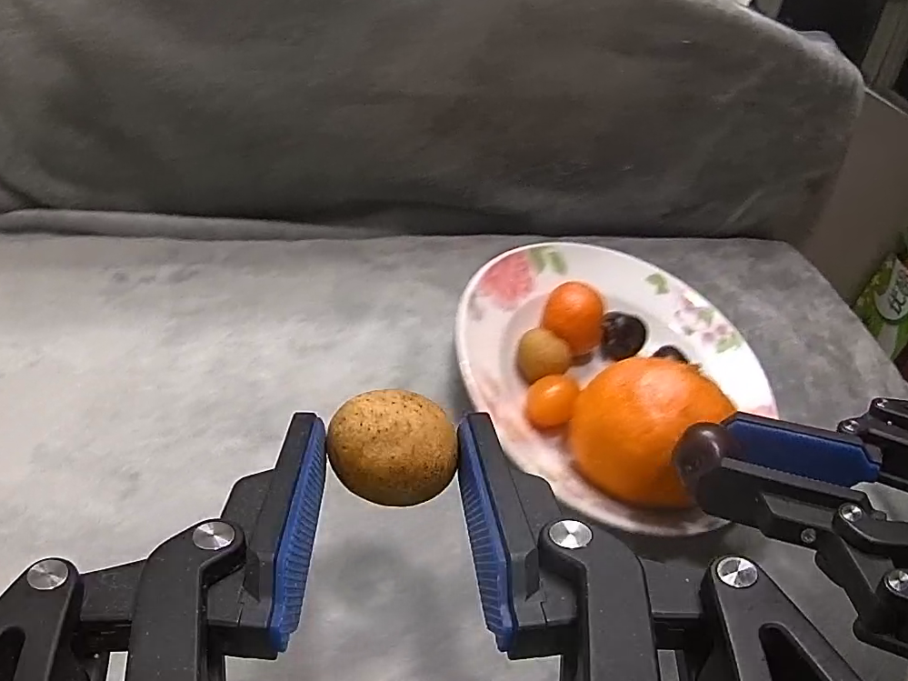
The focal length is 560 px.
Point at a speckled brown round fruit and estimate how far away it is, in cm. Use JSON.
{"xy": [394, 448], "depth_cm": 11.0}
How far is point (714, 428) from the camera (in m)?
0.15
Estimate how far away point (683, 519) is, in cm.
18.6
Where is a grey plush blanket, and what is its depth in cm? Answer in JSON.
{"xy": [57, 408], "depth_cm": 20.3}
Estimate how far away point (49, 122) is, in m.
0.25
